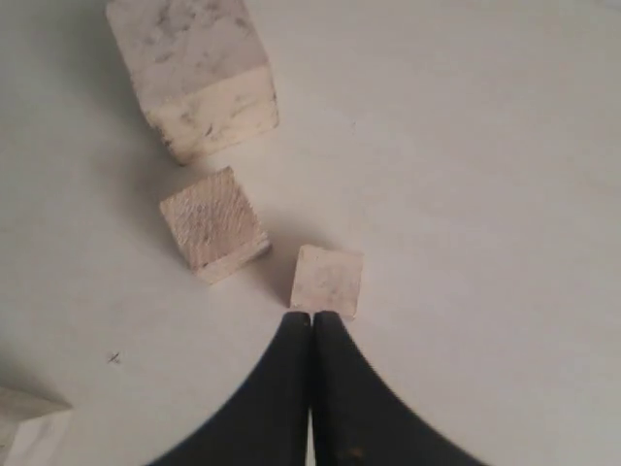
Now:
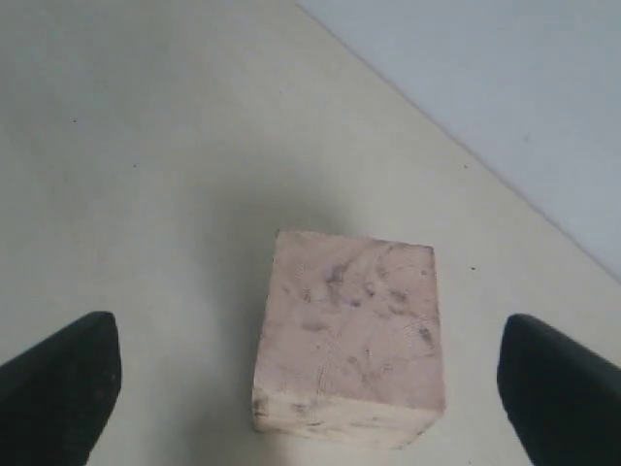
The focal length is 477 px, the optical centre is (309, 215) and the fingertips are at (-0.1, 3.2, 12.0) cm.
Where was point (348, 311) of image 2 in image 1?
[182, 35]
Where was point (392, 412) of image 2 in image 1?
[241, 83]
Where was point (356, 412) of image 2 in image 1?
[222, 98]
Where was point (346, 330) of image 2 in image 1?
[187, 48]
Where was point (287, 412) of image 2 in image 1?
[183, 128]
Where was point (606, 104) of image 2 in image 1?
out of view
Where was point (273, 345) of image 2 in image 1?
[143, 83]
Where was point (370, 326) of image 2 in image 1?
[202, 37]
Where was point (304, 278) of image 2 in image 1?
[141, 30]
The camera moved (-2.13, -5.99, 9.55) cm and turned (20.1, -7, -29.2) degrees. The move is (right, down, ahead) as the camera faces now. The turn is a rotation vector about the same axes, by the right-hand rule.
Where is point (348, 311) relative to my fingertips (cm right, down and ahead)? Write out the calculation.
Same point in image 1: (182, 35)
Lens distortion: small
With the camera's turn undone = (182, 35) rotated by (-20.1, 7, 29.2) degrees = (302, 184)
Disparity in y = 184 - 311 = -127 px
Pixels from centre = 184 - 215 = -31 px
Depth = (focal length * move down - pixels from centre * move ahead) / disparity = (477 * (-5.99) - (-31) * 9.55) / (-127) = (-2857.23 - (-296.05)) / (-127) = -2561.18 / (-127) = 20.2 cm
Right of the camera = (x - centre x) * depth / focal length = (348 - 309) * 20.2 / 477 = 1.7 cm
Down from the camera = (y - centre y) * depth / focal length = (311 - 215) * 20.2 / 477 = 4.1 cm
From the fingertips = (right, down, depth) - fingertips = (1.7, 4.1, 20.2) - (-0.1, 3.2, 12.0) = (1.8, 0.9, 8.2) cm
Is that point where the fingertips would close? no
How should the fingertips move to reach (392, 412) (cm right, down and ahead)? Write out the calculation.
Same point in image 1: (241, 83)
Lens distortion: small
With the camera's turn undone = (241, 83) rotated by (-20.1, 7, 29.2) degrees = (328, 246)
Disparity in y = 246 - 412 = -166 px
Pixels from centre = 246 - 215 = 31 px
Depth = (focal length * move down - pixels from centre * move ahead) / disparity = (477 * (-5.99) - 31 * 9.55) / (-166) = (-2857.23 - 296.05) / (-166) = -3153.28 / (-166) = 19.0 cm
Right of the camera = (x - centre x) * depth / focal length = (392 - 309) * 19.0 / 477 = 3.3 cm
Down from the camera = (y - centre y) * depth / focal length = (412 - 215) * 19.0 / 477 = 7.8 cm
From the fingertips = (right, down, depth) - fingertips = (3.3, 7.8, 19.0) - (-0.1, 3.2, 12.0) = (3.4, 4.6, 7.0) cm
Is that point where the fingertips would close? no
